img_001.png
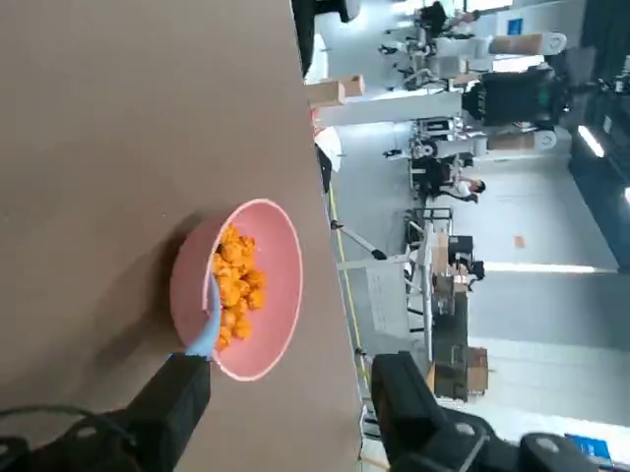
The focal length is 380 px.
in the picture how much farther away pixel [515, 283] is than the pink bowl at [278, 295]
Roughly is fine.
~519 centimeters
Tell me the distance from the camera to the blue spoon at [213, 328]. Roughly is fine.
~21 centimeters
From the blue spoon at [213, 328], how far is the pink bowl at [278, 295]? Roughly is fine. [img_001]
~14 centimeters
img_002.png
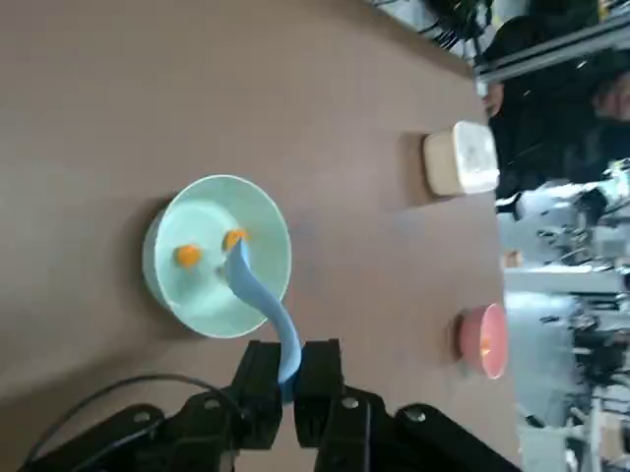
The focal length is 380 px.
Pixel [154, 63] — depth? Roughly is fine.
~29 centimeters
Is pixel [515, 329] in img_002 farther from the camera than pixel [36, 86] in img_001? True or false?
true
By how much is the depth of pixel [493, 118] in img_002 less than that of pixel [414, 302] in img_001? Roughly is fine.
126 centimeters
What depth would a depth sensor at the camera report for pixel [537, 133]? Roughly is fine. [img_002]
~138 centimeters
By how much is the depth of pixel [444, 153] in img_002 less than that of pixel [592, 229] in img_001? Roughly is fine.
539 centimeters
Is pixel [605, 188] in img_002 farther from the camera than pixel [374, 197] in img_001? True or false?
true
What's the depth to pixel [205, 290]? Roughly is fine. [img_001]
~23 centimeters
